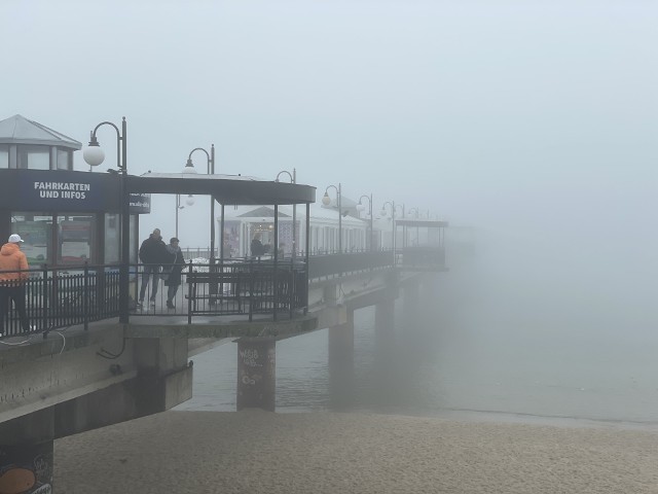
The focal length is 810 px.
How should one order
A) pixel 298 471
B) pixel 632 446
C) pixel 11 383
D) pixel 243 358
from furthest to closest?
pixel 243 358
pixel 632 446
pixel 298 471
pixel 11 383

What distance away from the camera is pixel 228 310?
13133 mm

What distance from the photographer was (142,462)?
650 inches

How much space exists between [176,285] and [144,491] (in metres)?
3.99

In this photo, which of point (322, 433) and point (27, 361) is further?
point (322, 433)

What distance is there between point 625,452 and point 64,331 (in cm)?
1337

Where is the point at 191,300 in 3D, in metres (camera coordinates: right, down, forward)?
(-2.12, 0.82, 12.50)

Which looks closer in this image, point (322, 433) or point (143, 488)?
point (143, 488)

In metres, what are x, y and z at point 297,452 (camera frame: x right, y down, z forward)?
(-0.68, 4.45, 17.56)

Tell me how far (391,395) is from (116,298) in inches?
706

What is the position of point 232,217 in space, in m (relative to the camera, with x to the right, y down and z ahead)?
(-3.83, -1.17, 32.22)

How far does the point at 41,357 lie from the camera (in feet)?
33.1

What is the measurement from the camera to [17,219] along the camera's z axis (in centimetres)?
1275

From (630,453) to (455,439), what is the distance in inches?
155

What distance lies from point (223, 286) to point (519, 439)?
9.49 meters

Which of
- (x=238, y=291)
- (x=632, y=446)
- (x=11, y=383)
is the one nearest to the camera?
(x=11, y=383)

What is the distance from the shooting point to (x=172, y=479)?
15281mm

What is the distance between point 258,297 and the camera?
13188 millimetres

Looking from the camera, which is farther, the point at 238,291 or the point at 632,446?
the point at 632,446

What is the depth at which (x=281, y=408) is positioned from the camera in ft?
84.3

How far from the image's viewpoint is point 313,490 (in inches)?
575

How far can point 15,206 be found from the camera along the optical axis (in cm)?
1253

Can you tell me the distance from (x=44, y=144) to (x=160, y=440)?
7330 mm
